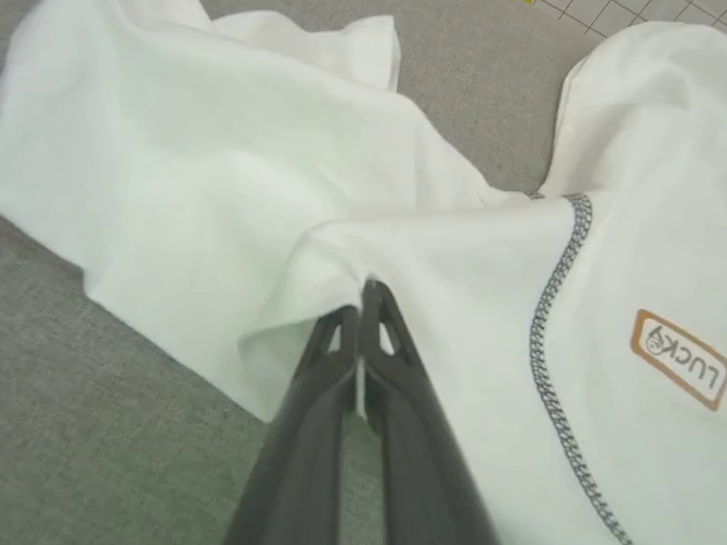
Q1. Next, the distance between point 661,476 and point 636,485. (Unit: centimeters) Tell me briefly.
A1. The estimated distance from point 636,485 to point 661,476 is 1.3 centimeters.

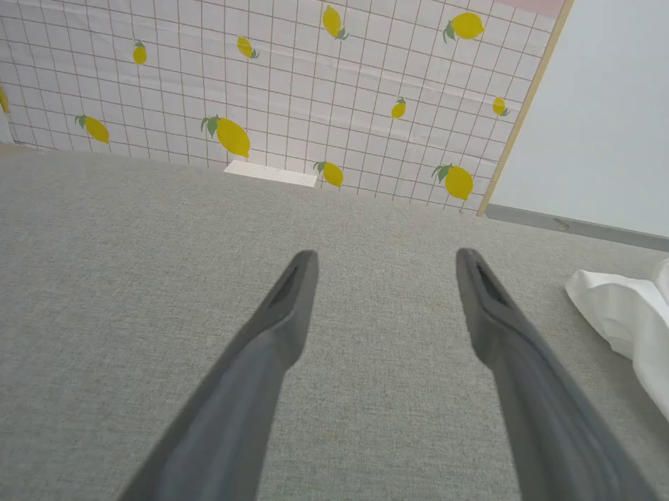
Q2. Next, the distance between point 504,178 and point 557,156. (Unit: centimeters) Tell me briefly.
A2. The estimated distance from point 557,156 to point 504,178 is 17.2 centimeters.

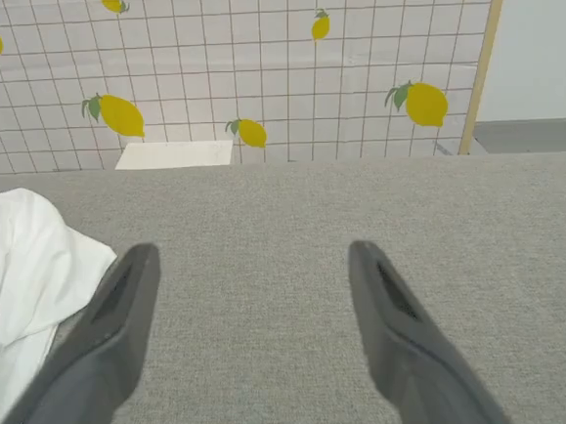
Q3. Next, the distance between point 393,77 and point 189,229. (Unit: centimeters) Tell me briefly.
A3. The estimated distance from point 189,229 to point 393,77 is 67.4 centimeters.

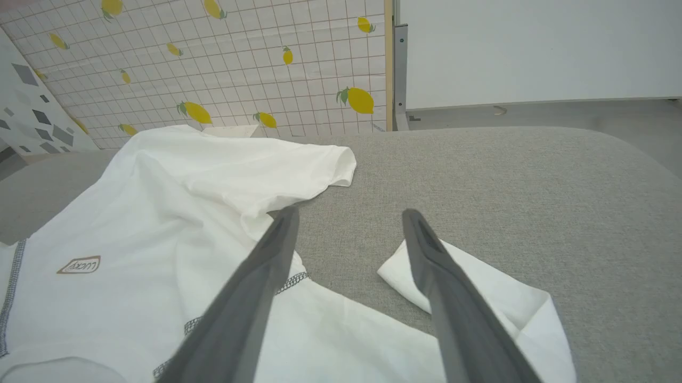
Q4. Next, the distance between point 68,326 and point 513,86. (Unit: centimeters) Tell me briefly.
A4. The estimated distance from point 513,86 to point 68,326 is 122.3 centimeters.

